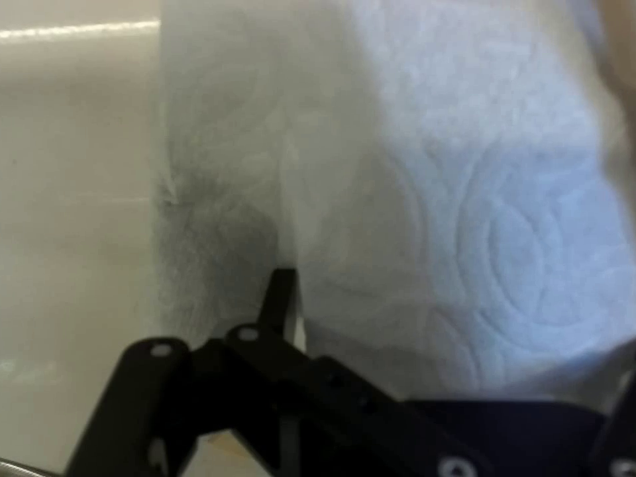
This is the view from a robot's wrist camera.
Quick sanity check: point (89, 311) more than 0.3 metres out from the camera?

nope

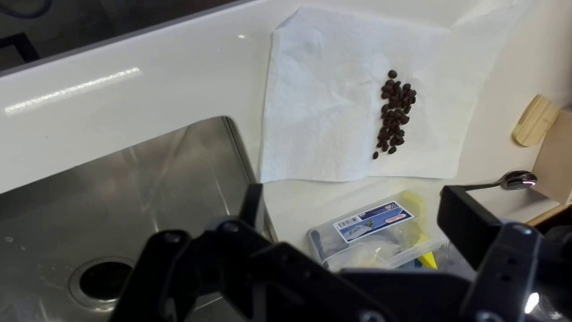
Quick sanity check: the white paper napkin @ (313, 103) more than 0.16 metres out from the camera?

yep

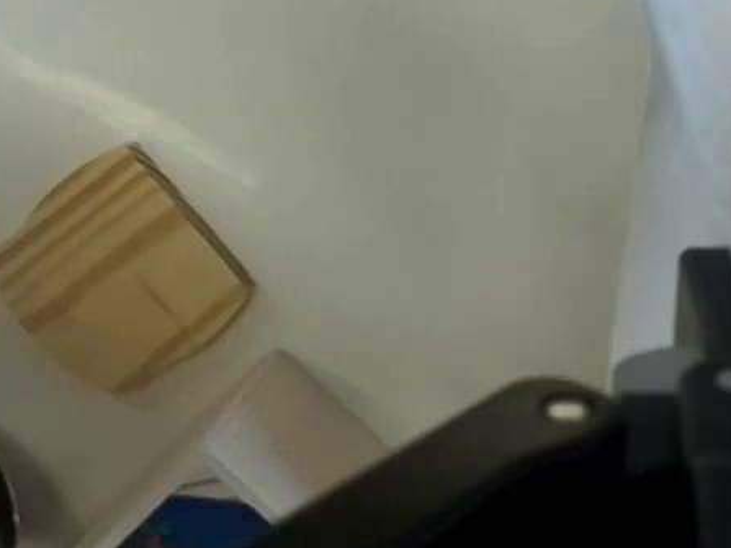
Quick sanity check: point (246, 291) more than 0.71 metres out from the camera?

nope

